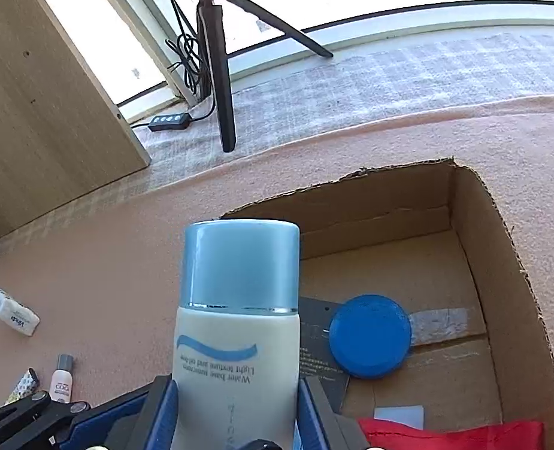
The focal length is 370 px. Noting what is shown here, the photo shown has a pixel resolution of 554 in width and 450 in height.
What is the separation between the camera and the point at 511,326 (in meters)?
0.16

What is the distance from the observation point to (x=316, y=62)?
447 mm

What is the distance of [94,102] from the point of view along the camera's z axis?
367 millimetres

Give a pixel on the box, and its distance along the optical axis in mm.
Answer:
(527, 295), 146 mm

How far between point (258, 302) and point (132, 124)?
49.0 cm

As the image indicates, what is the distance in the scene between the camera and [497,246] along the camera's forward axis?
17.6 cm

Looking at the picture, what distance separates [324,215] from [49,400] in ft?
0.62

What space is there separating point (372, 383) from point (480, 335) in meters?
0.07

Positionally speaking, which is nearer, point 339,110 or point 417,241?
point 417,241

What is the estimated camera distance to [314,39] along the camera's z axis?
1.487 feet

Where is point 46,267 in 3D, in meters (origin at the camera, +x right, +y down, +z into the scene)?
(-0.285, 0.044, 0.393)

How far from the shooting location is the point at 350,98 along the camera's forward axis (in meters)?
0.38

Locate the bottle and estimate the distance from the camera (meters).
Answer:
[236,355], 0.102 meters

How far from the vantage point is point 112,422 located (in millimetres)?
108

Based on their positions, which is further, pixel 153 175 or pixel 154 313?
pixel 153 175

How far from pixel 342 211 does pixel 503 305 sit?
11.5cm

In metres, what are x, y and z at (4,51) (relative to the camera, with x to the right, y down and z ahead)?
(-0.299, -0.221, 0.309)

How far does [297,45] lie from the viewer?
460mm

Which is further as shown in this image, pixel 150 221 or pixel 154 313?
pixel 150 221
